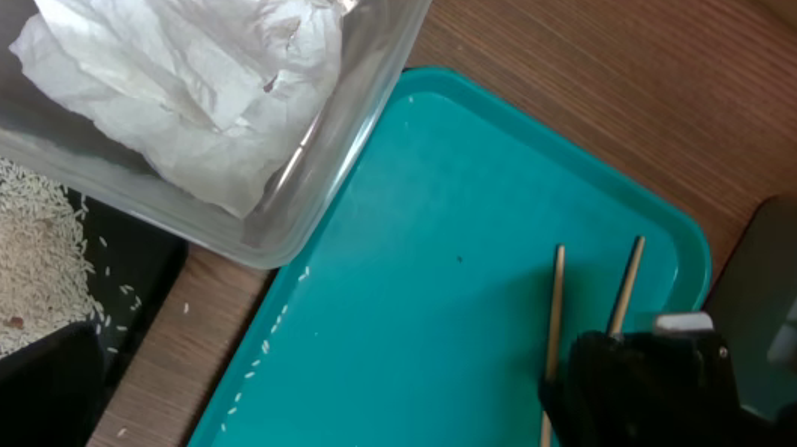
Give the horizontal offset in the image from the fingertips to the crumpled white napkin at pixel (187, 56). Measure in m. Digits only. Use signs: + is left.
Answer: 0.076
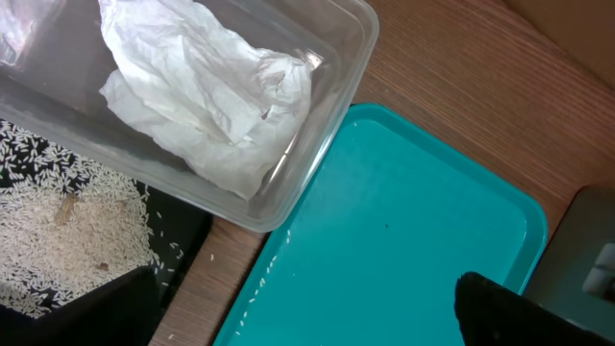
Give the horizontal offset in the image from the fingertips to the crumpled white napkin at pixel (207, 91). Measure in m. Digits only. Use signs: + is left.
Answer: 0.081
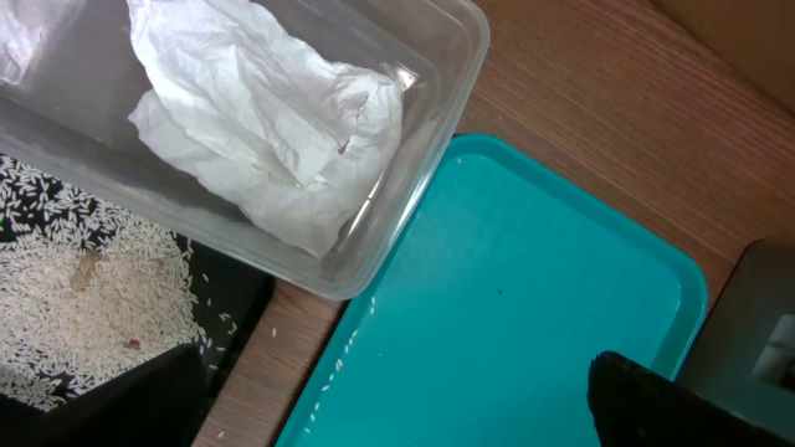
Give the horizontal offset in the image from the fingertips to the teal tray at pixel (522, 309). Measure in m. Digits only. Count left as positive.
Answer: -0.109
